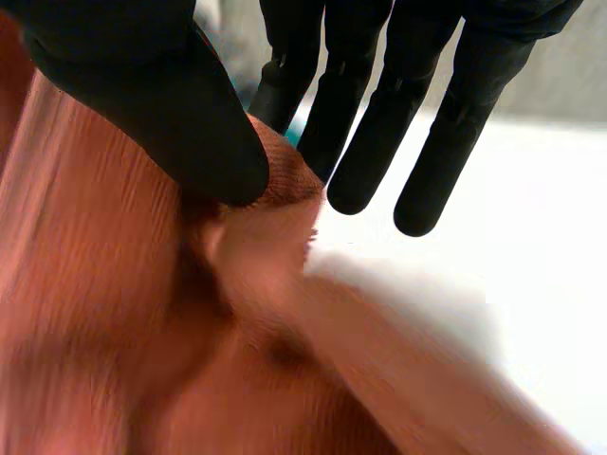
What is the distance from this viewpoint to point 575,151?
0.40 m

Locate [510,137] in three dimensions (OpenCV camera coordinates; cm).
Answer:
(25.6, -10.5, 45.1)

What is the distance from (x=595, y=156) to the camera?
37.7 cm

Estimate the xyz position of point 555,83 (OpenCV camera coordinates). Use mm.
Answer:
(371, -205, 538)

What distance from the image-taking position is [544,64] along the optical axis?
537 mm

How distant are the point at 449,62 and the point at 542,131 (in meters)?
0.20

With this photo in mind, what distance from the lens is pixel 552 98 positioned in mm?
547

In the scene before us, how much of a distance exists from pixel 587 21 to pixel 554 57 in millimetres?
51

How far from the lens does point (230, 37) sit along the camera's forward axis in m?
0.83

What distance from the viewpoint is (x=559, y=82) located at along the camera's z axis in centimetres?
53.5

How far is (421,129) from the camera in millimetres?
505

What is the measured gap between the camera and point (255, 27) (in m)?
0.79
